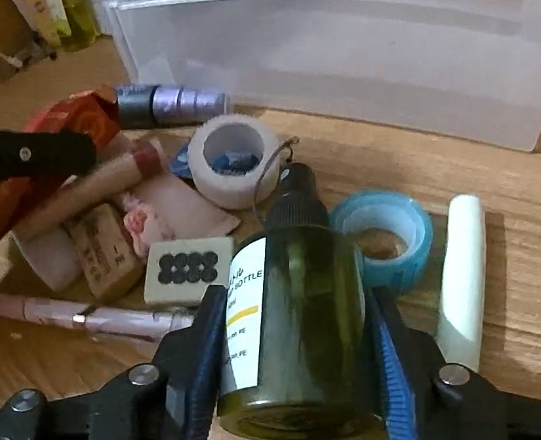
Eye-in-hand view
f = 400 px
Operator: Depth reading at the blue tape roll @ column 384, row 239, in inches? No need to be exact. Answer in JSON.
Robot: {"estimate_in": 6}
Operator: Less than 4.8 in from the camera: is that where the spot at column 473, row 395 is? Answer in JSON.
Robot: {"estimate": true}
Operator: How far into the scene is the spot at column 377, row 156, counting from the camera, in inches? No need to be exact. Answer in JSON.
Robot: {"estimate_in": 8}
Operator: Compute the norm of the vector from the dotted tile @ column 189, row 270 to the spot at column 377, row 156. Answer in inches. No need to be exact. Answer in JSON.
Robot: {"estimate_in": 4}
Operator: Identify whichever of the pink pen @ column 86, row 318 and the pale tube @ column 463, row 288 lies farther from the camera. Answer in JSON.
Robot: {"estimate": "pink pen"}
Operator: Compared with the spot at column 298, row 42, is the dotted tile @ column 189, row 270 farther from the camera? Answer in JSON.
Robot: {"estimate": false}
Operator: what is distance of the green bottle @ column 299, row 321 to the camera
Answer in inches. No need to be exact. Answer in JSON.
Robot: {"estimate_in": 4}
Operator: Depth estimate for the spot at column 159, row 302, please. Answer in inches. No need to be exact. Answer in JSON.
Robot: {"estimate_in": 5}
